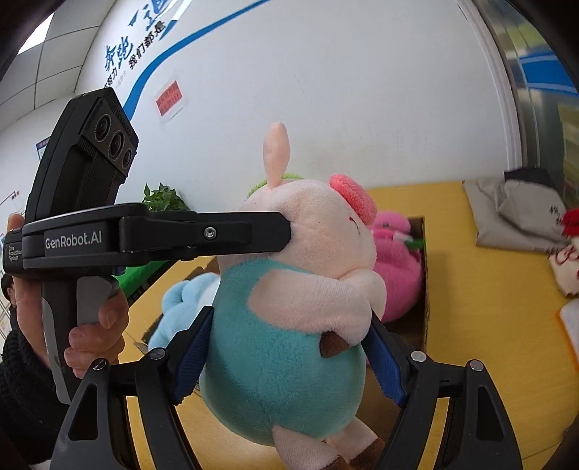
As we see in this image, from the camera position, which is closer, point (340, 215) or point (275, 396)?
point (275, 396)

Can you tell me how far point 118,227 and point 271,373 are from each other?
8.0 centimetres

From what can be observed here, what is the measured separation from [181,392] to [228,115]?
100.3 centimetres

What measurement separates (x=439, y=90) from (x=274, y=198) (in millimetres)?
749

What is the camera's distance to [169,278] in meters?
0.720

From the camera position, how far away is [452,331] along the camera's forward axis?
0.226m

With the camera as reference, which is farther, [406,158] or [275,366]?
[406,158]

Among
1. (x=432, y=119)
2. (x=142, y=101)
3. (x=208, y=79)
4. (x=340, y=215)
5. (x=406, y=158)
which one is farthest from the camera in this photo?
(x=142, y=101)

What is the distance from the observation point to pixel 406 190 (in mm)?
638

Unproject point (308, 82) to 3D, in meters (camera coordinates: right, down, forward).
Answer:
(0.078, -0.581, 0.613)

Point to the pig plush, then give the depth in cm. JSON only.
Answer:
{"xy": [290, 354], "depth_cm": 8.0}

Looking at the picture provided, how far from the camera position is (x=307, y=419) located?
0.245 feet

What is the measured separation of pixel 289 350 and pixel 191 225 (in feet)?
0.203

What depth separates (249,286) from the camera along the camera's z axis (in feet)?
0.323

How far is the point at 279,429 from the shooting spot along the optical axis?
73 mm

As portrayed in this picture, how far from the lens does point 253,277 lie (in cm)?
10.0

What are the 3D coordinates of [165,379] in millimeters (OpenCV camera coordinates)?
(-45, 48, 63)

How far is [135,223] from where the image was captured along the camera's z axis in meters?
0.063
